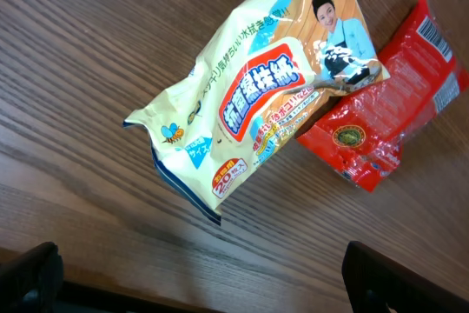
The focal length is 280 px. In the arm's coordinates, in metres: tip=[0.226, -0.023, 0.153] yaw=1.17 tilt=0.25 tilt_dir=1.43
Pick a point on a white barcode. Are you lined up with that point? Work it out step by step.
White barcode: at (426, 30)
Where the gripper would land: (161, 139)
Gap right in the picture ≈ 0.239 m
Gap up in the picture ≈ 0.080 m
Picture right, in the arm's axes = (cos(yaw), sin(yaw)) = (cos(1.17), sin(1.17)) = (0.390, 0.921)
Picture up, in the arm's axes = (-sin(yaw), cos(yaw)) = (-0.921, 0.390)
Move = gap right * picture right + gap up * picture up = 0.239 * (0.390, 0.921) + 0.080 * (-0.921, 0.390) = (0.020, 0.251) m
Target = tip + move = (0.226, -0.023) + (0.020, 0.251) = (0.246, 0.228) m
Distance to move = sqrt(0.020^2 + 0.251^2) = 0.252 m
Lined up (within 0.02 m)? 0.252 >= 0.02, so no
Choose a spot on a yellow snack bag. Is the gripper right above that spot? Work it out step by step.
Yellow snack bag: at (287, 56)
Where the gripper would land: (161, 139)
Gap right in the picture ≈ 0.097 m
Gap up in the picture ≈ 0.058 m
Picture right, in the arm's axes = (cos(yaw), sin(yaw)) = (cos(1.17), sin(1.17)) = (0.390, 0.921)
Picture up, in the arm's axes = (-sin(yaw), cos(yaw)) = (-0.921, 0.390)
Move = gap right * picture right + gap up * picture up = 0.097 * (0.390, 0.921) + 0.058 * (-0.921, 0.390) = (-0.016, 0.112) m
Target = tip + move = (0.226, -0.023) + (-0.016, 0.112) = (0.210, 0.089) m
Distance to move = sqrt((-0.016)^2 + 0.112^2) = 0.113 m
Lined up (within 0.02 m)? 0.113 >= 0.02, so no
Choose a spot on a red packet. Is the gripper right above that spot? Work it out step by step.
Red packet: at (355, 137)
Where the gripper would land: (161, 139)
Gap right in the picture ≈ 0.187 m
Gap up in the picture ≈ -0.015 m
Picture right, in the arm's axes = (cos(yaw), sin(yaw)) = (cos(1.17), sin(1.17)) = (0.390, 0.921)
Picture up, in the arm's axes = (-sin(yaw), cos(yaw)) = (-0.921, 0.390)
Move = gap right * picture right + gap up * picture up = 0.187 * (0.390, 0.921) + (-0.015) * (-0.921, 0.390) = (0.087, 0.166) m
Target = tip + move = (0.226, -0.023) + (0.087, 0.166) = (0.313, 0.143) m
Distance to move = sqrt(0.087^2 + 0.166^2) = 0.187 m
Lined up (within 0.02 m)? 0.187 >= 0.02, so no
